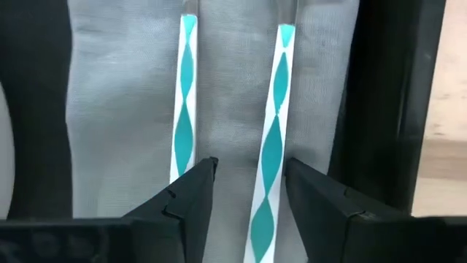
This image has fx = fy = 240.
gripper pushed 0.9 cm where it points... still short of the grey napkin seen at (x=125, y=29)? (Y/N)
Y
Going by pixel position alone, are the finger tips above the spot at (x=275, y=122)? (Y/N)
N
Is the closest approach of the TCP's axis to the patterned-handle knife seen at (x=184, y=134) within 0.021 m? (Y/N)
N
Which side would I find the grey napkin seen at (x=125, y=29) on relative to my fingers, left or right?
left
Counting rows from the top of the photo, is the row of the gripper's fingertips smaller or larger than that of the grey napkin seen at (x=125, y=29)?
larger
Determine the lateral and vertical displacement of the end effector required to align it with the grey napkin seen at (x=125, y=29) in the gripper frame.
left: 6.0 cm, then up: 6.2 cm
